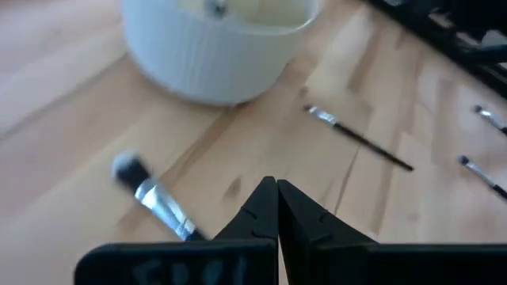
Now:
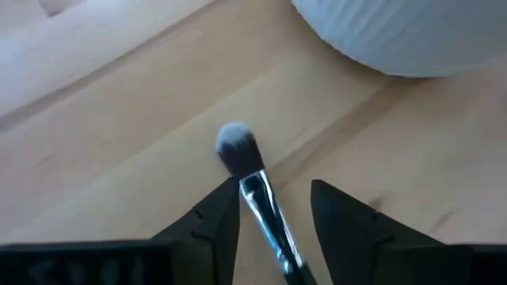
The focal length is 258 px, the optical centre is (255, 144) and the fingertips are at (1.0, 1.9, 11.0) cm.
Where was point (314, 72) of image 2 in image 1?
[172, 114]
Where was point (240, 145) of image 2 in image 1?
[129, 167]
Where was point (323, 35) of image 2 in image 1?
[169, 88]
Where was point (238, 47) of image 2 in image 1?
[113, 107]
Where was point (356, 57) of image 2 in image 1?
[194, 97]
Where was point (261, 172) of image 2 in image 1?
[150, 181]
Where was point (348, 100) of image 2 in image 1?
[199, 126]
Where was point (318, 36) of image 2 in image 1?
[167, 91]
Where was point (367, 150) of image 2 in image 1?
[221, 154]
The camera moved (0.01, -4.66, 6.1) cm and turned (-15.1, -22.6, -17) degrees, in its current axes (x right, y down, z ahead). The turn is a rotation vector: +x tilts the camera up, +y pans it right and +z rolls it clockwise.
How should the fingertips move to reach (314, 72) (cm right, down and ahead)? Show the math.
Same point in image 1: (172, 114)
Lens distortion: small
Without the rotation = (172, 114) rotated by (15.1, 22.6, 17) degrees = (297, 35)
Shift in y = 35 - 72 = -37 px
Pixels from centre = 35 - 144 = -109 px
Depth = (focal length * move down - pixels from centre * move ahead) / shift = (258 * (-4.66) - (-109) * 6.1) / (-37) = (-1202.28 - (-664.9)) / (-37) = -537.38 / (-37) = 14.5 cm
Right of the camera = (x - centre x) * depth / focal length = (314 - 255) * 14.5 / 258 = 3.3 cm
Down from the camera = (y - centre y) * depth / focal length = (72 - 144) * 14.5 / 258 = -4.0 cm
From the fingertips = (right, down, depth) - fingertips = (3.3, -4.0, 14.5) - (1.0, 1.9, 11.0) = (2.3, -5.9, 3.5) cm
Between the fingers? no
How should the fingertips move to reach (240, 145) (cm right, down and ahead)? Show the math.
Same point in image 1: (129, 167)
Lens distortion: small
Without the rotation = (129, 167) rotated by (15.1, 22.6, 17) degrees = (246, 79)
Shift in y = 79 - 145 = -66 px
Pixels from centre = 79 - 144 = -65 px
Depth = (focal length * move down - pixels from centre * move ahead) / shift = (258 * (-4.66) - (-65) * 6.1) / (-66) = (-1202.28 - (-396.5)) / (-66) = -805.78 / (-66) = 12.2 cm
Right of the camera = (x - centre x) * depth / focal length = (240 - 255) * 12.2 / 258 = -0.7 cm
Down from the camera = (y - centre y) * depth / focal length = (145 - 144) * 12.2 / 258 = 0.0 cm
From the fingertips = (right, down, depth) - fingertips = (-0.7, 0.0, 12.2) - (1.0, 1.9, 11.0) = (-1.7, -1.9, 1.2) cm
Between the fingers? no
